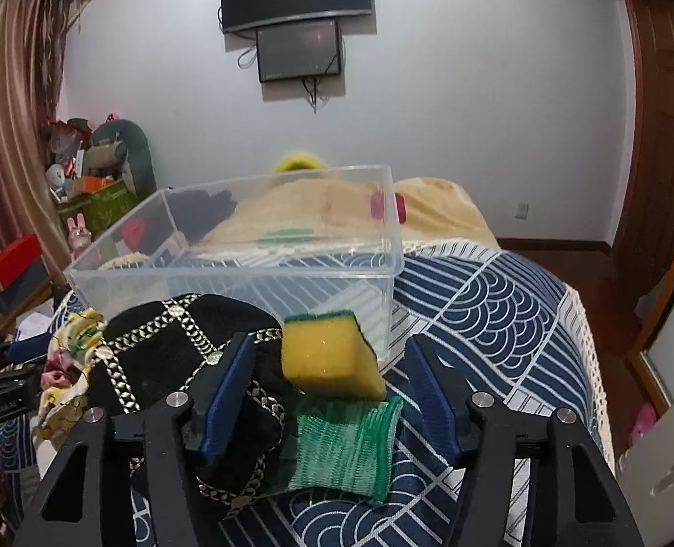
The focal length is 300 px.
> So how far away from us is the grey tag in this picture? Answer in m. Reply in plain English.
I can't tell, because I don't see any grey tag.
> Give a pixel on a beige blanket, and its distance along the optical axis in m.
(434, 206), 0.714 m
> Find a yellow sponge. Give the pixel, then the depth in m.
(329, 358), 0.119 m
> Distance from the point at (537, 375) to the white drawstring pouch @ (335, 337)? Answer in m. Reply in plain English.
I'd need a view that shows the white drawstring pouch, and this one doesn't.
